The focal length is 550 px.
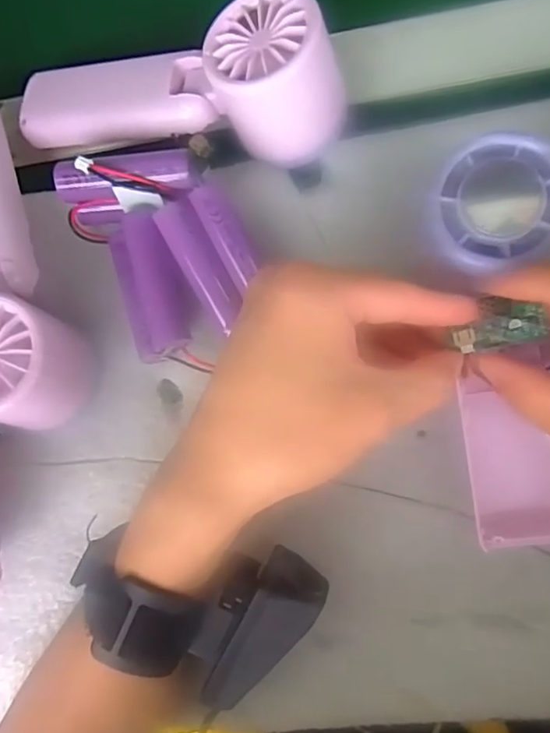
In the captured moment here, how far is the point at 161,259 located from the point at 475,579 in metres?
0.207

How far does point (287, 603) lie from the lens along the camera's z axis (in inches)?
8.37

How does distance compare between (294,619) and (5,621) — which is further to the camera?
(5,621)

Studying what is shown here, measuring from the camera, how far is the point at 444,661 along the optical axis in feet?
0.799

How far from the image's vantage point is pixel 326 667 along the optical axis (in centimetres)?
25.3

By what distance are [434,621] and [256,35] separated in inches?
10.73

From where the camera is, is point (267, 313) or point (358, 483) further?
point (358, 483)

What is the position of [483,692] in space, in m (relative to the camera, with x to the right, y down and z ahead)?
(0.094, 0.148, 0.240)

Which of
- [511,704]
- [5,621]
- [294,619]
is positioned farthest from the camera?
[5,621]

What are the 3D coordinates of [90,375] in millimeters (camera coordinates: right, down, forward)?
(-93, 5, 282)

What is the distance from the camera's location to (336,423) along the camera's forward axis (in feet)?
0.618

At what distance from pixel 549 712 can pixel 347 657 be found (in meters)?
0.091

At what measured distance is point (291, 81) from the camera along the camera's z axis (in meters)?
0.246

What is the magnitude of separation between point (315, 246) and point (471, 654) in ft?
0.668

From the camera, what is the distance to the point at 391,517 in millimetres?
257

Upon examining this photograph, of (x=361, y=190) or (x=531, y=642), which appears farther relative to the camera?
(x=361, y=190)

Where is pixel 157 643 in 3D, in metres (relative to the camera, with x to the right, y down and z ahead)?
(-0.045, 0.106, 0.205)

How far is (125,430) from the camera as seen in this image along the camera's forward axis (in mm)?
283

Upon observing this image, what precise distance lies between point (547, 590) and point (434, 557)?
51mm

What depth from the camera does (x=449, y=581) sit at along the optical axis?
248 mm

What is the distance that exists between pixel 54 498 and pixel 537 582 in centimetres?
23.4

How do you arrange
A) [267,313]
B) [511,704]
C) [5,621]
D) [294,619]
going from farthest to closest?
[5,621] → [511,704] → [294,619] → [267,313]

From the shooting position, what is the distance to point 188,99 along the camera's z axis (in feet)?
0.903
